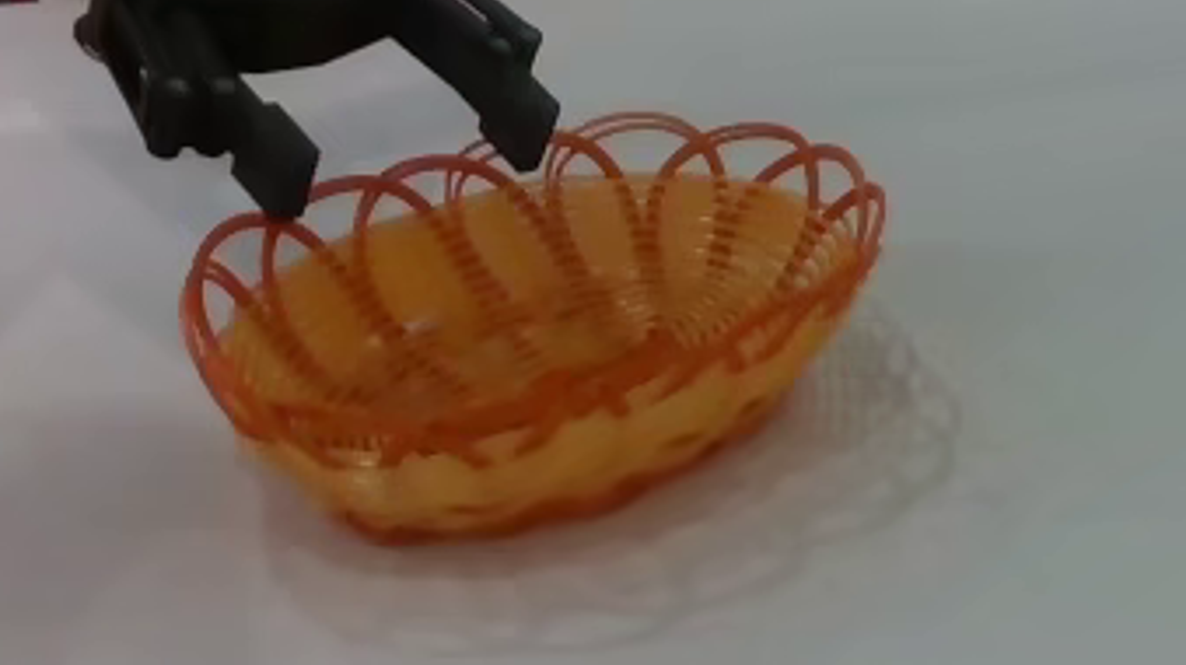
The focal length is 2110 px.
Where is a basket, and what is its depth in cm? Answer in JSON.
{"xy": [470, 351], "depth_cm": 53.7}
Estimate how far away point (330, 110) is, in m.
0.706
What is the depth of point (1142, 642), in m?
0.424
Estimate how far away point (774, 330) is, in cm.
46.7
